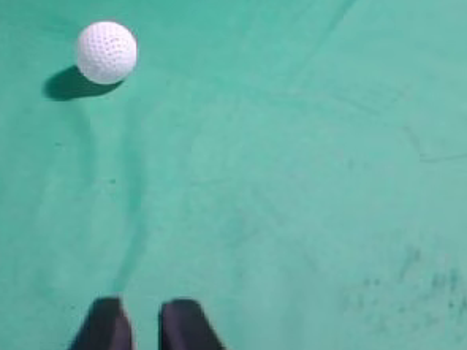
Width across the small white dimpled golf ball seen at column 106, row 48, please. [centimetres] Approximately 3.8 cm.
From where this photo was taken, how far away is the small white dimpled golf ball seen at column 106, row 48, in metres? It's roughly 0.483 m from the lens.
